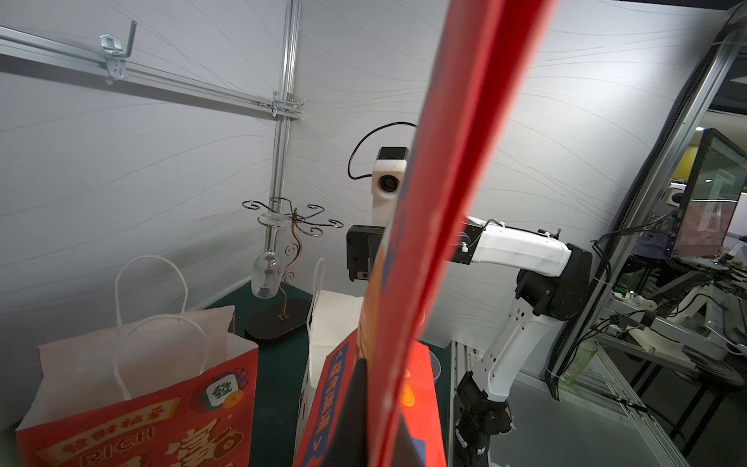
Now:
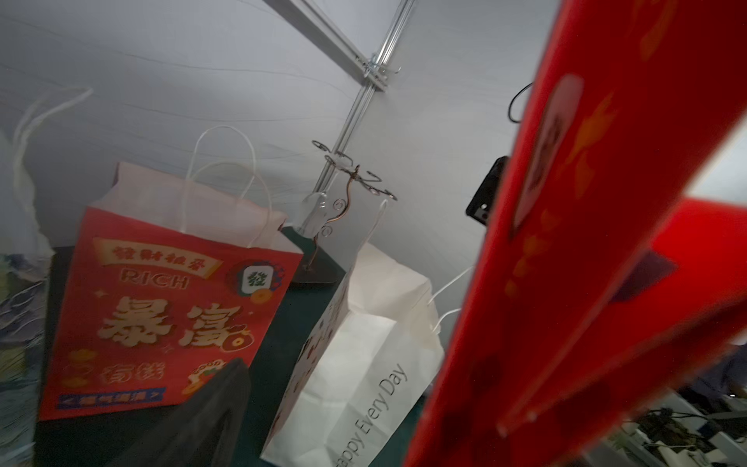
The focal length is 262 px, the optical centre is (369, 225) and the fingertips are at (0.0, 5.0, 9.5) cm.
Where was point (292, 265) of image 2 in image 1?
[252, 361]
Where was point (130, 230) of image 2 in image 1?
[71, 427]
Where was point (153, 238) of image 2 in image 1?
[99, 419]
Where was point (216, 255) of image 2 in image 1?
[172, 396]
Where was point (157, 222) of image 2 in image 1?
[97, 405]
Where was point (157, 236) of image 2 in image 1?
[102, 415]
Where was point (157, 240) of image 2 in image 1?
[104, 419]
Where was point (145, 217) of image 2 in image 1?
[82, 408]
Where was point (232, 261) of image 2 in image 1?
[191, 391]
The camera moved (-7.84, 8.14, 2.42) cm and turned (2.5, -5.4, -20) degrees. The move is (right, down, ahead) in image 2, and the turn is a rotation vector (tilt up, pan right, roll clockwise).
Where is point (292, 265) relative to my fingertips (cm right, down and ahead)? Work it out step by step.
Same point in image 1: (252, 361)
Lens distortion: small, but non-square pixels can throw off triangulation
Estimated depth ~ 34.1 cm
Right of the camera ~ -9.9 cm
Down from the camera ~ 4.9 cm
Offset = (right, down, depth) - fingertips = (-9.9, 4.9, 34.1) - (0.0, 5.0, 9.5) = (-9.9, -0.1, 24.6) cm
Would closing now pinch that exact spot? no
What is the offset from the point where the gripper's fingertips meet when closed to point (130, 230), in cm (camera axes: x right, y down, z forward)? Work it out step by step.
Same point in image 1: (71, 427)
Lens distortion: small, but non-square pixels can throw off triangulation
Estimated depth ~ 24.1 cm
Right of the camera = (x - centre x) * depth / focal length = (130 - 369) * 24.1 / 262 = -22.0 cm
Down from the camera = (y - centre y) * depth / focal length = (230 - 225) * 24.1 / 262 = 0.5 cm
Offset = (right, down, depth) - fingertips = (-22.0, 0.5, 24.1) - (0.0, 5.0, 9.5) = (-22.0, -4.5, 14.6) cm
Would closing now pinch that exact spot? no
